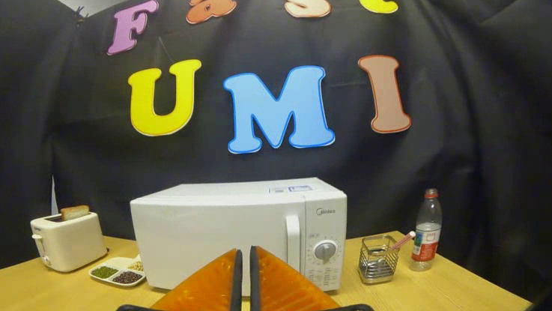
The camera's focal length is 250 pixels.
Prompt: What's the camera depth reading for the spot at column 101, row 106? A rough figure will do.
Response: 763 mm.

Prompt: Give me the direct distance from the white toaster at column 68, row 238 to the spot at column 364, row 112. A rough figure will do.
Response: 932 mm.

Prompt: distance from camera to the white microwave at column 240, row 231? A rough figure will do.
Response: 382 mm.

Prompt: distance from camera to the white toaster at column 68, row 238? A rough figure will do.
Response: 413 mm.

Prompt: Looking at this photo, would you say the capped plastic bottle at column 427, row 231 is nearer to the camera than the spot at column 430, row 45? Write 1 for yes and 0 for no.
Response: 1

